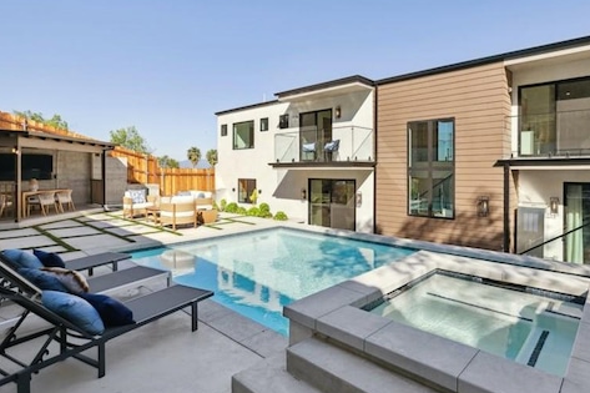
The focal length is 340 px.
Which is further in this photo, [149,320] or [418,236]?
[418,236]

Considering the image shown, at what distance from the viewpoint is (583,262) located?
7654 mm

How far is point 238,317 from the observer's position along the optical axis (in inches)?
186

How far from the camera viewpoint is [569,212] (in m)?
8.25

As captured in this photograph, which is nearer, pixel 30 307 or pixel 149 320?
pixel 30 307

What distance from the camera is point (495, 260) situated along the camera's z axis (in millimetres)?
7613

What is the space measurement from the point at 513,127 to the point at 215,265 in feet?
28.6

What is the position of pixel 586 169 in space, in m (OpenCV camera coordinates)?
(7.32, -0.68, 7.73)

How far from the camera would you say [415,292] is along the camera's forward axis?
15.9 ft

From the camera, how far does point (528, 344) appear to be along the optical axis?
11.4 feet

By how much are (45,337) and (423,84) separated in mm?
10203

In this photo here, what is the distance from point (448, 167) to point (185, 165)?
48.0 meters

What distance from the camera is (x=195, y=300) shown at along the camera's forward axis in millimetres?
4249

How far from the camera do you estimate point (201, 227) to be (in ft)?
41.8

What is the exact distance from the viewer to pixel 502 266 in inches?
206

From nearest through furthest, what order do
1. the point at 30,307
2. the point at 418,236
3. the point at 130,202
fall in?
the point at 30,307
the point at 418,236
the point at 130,202

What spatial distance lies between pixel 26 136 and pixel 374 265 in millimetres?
12604

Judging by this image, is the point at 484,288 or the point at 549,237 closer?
the point at 484,288

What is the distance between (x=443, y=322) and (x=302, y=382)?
2.13 m

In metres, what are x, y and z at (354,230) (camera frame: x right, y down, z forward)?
(2.20, 1.20, 12.17)

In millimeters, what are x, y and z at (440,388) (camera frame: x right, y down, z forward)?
(1063, 1383, 2440)

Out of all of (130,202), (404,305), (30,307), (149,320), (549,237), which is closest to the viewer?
(30,307)

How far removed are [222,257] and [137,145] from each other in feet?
147
